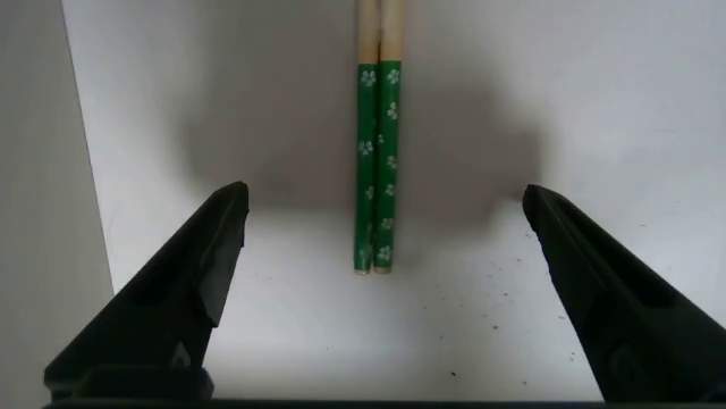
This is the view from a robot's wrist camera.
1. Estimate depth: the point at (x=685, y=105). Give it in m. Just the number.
0.132
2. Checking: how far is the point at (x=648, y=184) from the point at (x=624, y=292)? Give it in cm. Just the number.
9.0
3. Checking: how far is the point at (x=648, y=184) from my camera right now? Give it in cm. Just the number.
14.2
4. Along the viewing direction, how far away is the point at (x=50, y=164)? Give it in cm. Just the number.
11.9
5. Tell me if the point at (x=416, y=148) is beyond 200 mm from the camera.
nope
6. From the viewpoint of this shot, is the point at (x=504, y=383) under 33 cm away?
yep
